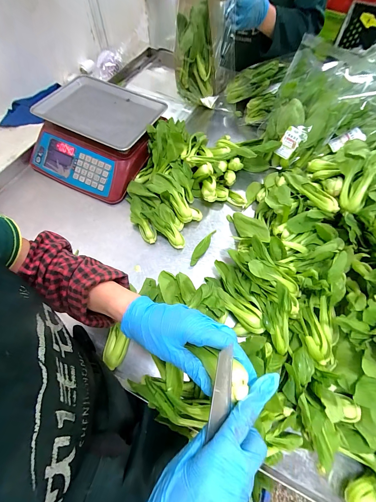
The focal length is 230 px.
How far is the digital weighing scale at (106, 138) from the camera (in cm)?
70.2
